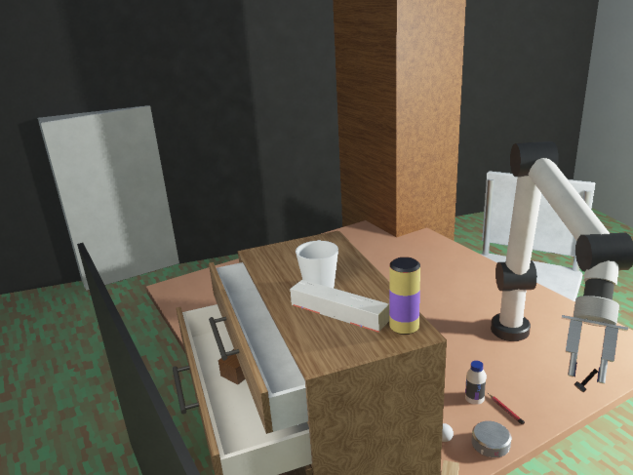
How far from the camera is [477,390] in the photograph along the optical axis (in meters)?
1.392

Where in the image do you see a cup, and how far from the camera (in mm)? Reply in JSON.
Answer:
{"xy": [320, 266], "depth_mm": 1120}

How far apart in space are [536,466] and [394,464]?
1245mm

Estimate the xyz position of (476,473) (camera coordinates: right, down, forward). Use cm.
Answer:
(34.6, 51.0, 122.1)

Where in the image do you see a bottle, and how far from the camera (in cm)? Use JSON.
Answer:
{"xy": [475, 383], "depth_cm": 138.5}

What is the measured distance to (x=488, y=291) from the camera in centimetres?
189.1

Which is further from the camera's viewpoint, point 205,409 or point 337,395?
point 205,409

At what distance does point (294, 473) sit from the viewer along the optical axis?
3.740 ft

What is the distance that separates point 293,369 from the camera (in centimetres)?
109.5

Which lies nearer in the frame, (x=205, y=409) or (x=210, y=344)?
(x=205, y=409)

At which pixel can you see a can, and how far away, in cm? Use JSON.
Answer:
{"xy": [404, 295], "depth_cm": 97.4}

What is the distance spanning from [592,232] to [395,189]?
1.039m

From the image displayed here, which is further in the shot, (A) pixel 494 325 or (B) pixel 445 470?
(A) pixel 494 325

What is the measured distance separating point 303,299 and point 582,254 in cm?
63.8

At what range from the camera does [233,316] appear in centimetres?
111.9

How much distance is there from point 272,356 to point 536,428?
0.669 metres

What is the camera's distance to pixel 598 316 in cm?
116.8

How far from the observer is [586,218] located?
49.73 inches

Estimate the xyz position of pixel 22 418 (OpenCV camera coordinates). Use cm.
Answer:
(-126.7, 78.3, 244.0)

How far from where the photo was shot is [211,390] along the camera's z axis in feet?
3.945
